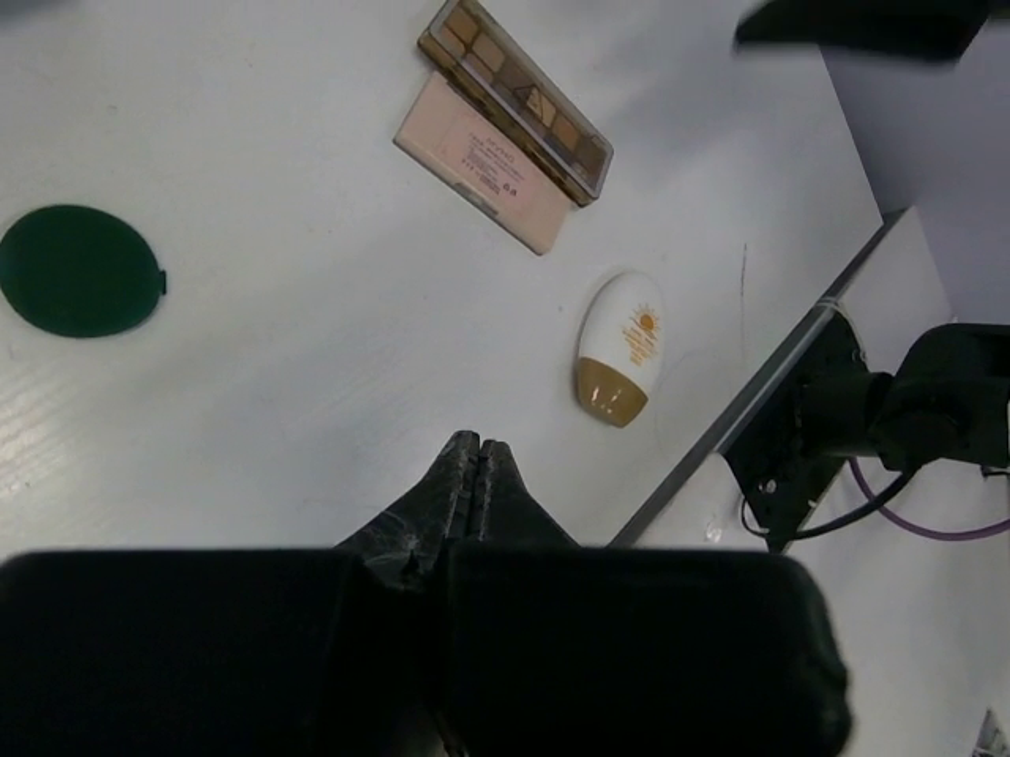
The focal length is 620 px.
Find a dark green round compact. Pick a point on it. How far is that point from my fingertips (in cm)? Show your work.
Where the fingertips would meet: at (479, 453), depth ≈ 14.9 cm
Dark green round compact: at (82, 276), depth ≈ 23.5 cm
Ahead = object depth - fingertip depth = 23.5 - 14.9 = 8.6 cm
Right of the fingertips ≈ -15.6 cm
Down from the fingertips ≈ -5.8 cm
Total distance = √(ahead² + right² + down²) = √(8.6² + (-15.6)² + (-5.8)²) = 18.7 cm
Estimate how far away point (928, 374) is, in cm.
39.4
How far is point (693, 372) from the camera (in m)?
0.432
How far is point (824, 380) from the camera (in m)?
0.471
